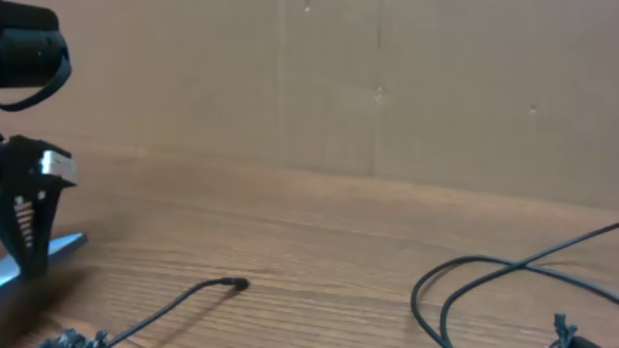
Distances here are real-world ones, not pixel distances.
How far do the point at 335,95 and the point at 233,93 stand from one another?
159mm

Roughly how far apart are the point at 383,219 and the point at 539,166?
215 mm

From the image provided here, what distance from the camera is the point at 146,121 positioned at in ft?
2.554

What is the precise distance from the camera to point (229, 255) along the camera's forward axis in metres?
0.478

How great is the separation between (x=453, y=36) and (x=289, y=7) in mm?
218

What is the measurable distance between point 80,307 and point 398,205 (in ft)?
1.176

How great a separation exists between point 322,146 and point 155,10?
32.0 centimetres

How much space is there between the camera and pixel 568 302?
0.391 metres

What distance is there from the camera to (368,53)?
607 mm

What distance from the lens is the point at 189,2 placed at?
0.677 m

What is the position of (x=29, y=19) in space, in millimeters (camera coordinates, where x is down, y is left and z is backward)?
(-126, 229, -393)

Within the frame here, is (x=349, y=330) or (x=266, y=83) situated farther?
(x=266, y=83)

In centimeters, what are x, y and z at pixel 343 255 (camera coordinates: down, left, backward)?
(8.3, -3.5, -47.2)

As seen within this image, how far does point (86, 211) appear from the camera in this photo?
1.902 feet

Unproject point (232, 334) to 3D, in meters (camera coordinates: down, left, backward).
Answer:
(0.128, 0.061, -0.370)

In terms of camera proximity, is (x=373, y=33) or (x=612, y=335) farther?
(x=373, y=33)

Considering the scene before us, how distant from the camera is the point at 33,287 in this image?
43.8 centimetres

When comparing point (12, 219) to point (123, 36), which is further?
point (123, 36)

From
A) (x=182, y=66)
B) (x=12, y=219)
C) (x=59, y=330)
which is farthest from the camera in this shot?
(x=182, y=66)

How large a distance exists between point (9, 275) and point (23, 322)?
0.067m

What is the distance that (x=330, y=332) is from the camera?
0.368m

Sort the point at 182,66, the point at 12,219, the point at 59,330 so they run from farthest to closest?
the point at 182,66 → the point at 59,330 → the point at 12,219

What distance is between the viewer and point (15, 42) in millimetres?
378
